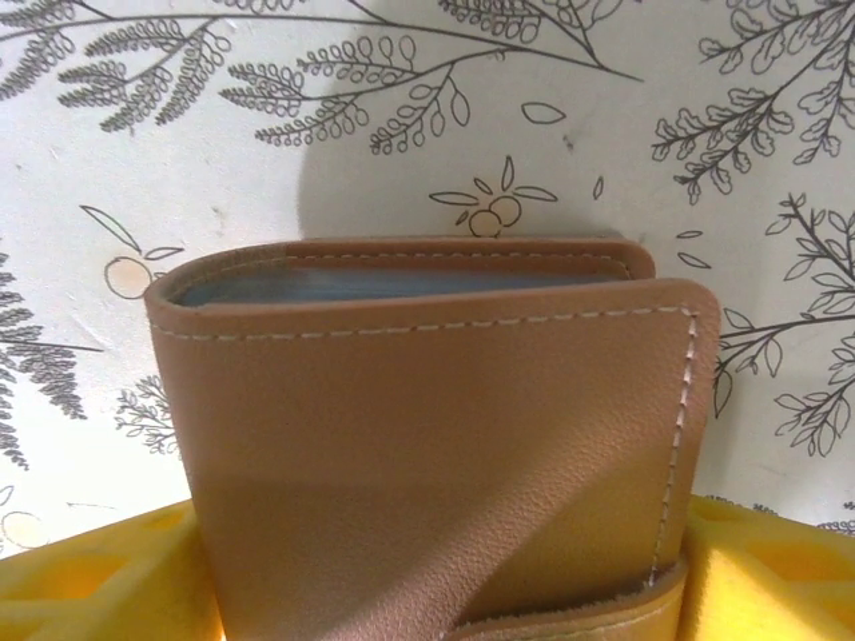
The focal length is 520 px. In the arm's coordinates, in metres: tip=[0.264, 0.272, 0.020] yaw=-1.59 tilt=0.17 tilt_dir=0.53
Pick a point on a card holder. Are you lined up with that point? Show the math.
Card holder: pixel (441, 428)
Going straight down, the gripper lands at: (438, 518)
Gap right in the picture ≈ 0.003 m
Gap up in the picture ≈ 0.033 m
Picture right, in the arm's axes = (cos(yaw), sin(yaw)) = (cos(-1.59), sin(-1.59)) = (-0.019, -1.000)
Picture up, in the arm's axes = (-sin(yaw), cos(yaw)) = (1.000, -0.019)
Move = gap right × picture right + gap up × picture up = 0.003 × (-0.019, -1.000) + 0.033 × (1.000, -0.019) = (0.033, -0.004) m
Target = tip + move = (0.264, 0.272) + (0.033, -0.004) = (0.297, 0.268) m
Distance to move = √(0.033² + (-0.004)²) = 0.033 m
Lined up (within 0.02 m)? 0.033 ≥ 0.02, so no
